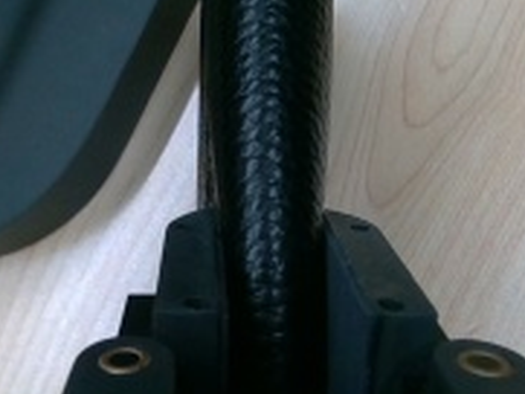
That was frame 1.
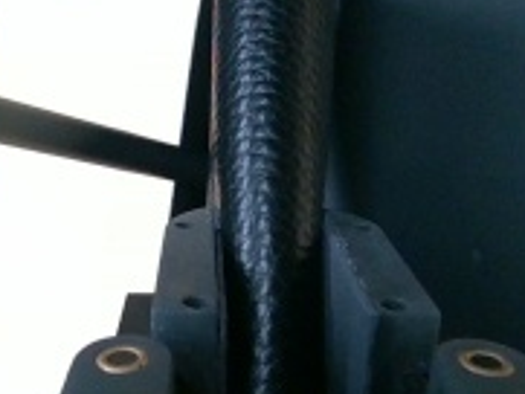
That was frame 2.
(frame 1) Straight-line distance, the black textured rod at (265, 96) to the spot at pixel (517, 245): 14cm.
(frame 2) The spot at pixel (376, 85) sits 21cm from the camera.
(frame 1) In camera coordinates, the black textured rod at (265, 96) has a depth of 10cm.
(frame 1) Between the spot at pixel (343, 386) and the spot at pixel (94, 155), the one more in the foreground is the spot at pixel (343, 386).
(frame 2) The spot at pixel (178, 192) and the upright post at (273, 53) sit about 12cm from each other.
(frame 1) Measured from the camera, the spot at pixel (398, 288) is 8cm away.
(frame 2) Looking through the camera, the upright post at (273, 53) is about 10cm away.
